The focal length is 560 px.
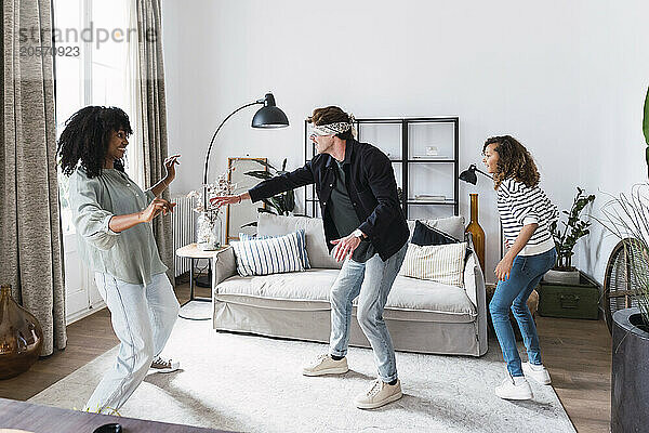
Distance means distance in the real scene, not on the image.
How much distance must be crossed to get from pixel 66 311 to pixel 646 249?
3.68 meters

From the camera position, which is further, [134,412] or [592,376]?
[592,376]

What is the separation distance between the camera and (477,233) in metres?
4.71

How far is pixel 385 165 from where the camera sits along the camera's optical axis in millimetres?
2578

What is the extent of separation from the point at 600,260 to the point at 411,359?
1.86 meters

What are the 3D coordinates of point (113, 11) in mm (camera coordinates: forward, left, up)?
(4570, 1731, 1677)

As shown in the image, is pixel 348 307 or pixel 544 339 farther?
pixel 544 339

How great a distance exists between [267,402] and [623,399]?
1590 mm

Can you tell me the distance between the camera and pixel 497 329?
288 centimetres

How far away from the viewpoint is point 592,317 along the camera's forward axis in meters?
4.18

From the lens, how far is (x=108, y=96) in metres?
4.57

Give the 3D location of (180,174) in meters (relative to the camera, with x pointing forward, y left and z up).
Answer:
(5.59, 1.45, 0.42)

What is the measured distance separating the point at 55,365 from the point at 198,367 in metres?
0.84

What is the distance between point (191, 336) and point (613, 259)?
2850 millimetres

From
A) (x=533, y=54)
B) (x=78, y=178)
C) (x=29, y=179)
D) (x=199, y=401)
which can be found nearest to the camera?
(x=78, y=178)

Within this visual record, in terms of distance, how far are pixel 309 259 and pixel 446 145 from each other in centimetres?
173

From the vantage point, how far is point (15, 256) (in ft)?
10.6

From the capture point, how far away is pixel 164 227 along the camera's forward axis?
5043 millimetres

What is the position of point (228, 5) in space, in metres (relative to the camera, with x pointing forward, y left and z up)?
(5.37, 0.92, 2.02)

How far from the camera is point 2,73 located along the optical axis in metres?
3.14

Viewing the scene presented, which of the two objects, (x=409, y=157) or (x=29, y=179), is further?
(x=409, y=157)

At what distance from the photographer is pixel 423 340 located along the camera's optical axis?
3430mm

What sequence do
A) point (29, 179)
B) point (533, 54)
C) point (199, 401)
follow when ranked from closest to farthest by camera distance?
point (199, 401) → point (29, 179) → point (533, 54)
